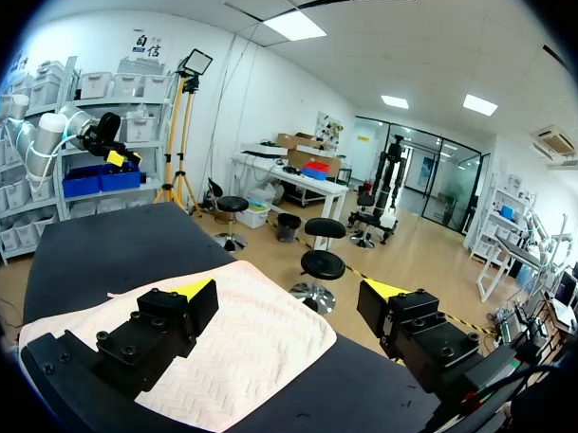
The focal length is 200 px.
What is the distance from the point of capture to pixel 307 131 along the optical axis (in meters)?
3.294

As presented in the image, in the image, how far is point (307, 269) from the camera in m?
1.277

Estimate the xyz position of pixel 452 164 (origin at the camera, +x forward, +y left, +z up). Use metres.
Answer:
(2.997, -3.361, 1.072)

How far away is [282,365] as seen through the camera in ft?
0.920

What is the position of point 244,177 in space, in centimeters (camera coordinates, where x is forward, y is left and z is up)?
(267.6, 61.5, 53.6)

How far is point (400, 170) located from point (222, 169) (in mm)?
2377

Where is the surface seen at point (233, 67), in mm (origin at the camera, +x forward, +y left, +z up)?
(1911, 689, 1849)

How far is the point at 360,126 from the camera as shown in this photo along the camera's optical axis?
4174mm

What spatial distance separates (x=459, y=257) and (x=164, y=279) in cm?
399.1

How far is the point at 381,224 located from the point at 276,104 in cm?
227.7

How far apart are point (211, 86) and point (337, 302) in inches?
101.64

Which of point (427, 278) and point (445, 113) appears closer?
point (427, 278)

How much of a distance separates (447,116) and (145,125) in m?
4.348

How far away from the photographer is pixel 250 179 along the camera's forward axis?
2.760 m

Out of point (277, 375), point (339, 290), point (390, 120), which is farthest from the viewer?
point (390, 120)

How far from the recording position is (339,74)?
2.567m

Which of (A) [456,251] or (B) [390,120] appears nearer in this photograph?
(A) [456,251]

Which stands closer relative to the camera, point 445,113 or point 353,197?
point 445,113

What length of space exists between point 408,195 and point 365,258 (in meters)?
2.547

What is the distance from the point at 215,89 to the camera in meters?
1.903

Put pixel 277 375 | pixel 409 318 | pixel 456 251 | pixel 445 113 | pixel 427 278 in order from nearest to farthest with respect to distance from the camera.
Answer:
pixel 409 318 → pixel 277 375 → pixel 427 278 → pixel 445 113 → pixel 456 251

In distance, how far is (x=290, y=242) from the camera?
218.5cm

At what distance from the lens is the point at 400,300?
0.072m
